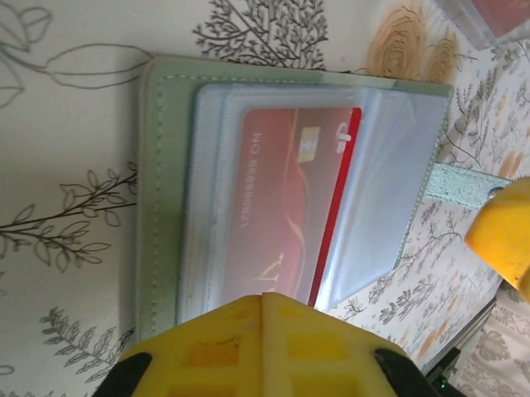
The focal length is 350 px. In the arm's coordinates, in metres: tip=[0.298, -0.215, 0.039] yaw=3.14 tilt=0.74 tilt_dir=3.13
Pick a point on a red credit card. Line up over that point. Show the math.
Red credit card: pixel (280, 209)
Where the gripper would land: (226, 281)
Offset right in the picture ~ 0.022 m
Offset up in the picture ~ 0.017 m
Picture right, in the arm's axes = (cos(yaw), sin(yaw)) = (cos(3.14), sin(3.14)) = (-1.000, 0.002)
Picture up, in the arm's axes = (-sin(yaw), cos(yaw)) = (-0.002, -1.000)
Move = offset right * picture right + offset up * picture up = 0.022 * (-1.000, 0.002) + 0.017 * (-0.002, -1.000) = (-0.022, -0.017) m
Goal = tip + move = (0.298, -0.215) + (-0.022, -0.017) = (0.276, -0.232) m
Length of the move = sqrt((-0.022)**2 + (-0.017)**2) = 0.028 m
Lined up already (within 0.02 m)? 0.028 >= 0.02, so no
